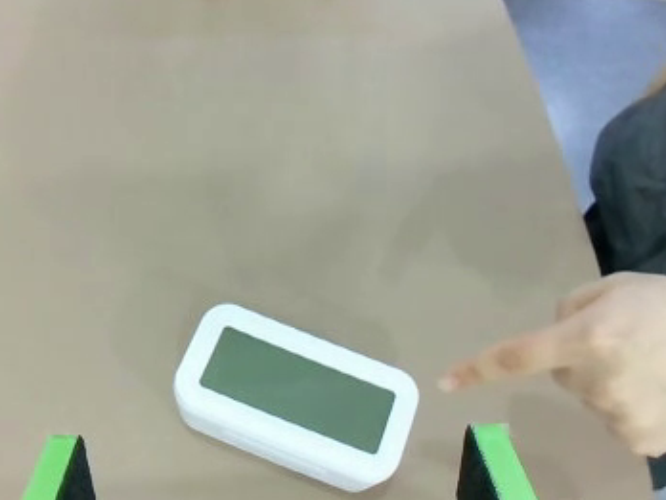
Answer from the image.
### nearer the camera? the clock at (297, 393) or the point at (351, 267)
clock at (297, 393)

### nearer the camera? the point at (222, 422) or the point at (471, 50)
point at (222, 422)

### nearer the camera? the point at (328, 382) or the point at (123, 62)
point at (328, 382)

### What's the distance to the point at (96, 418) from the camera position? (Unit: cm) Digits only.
40.6

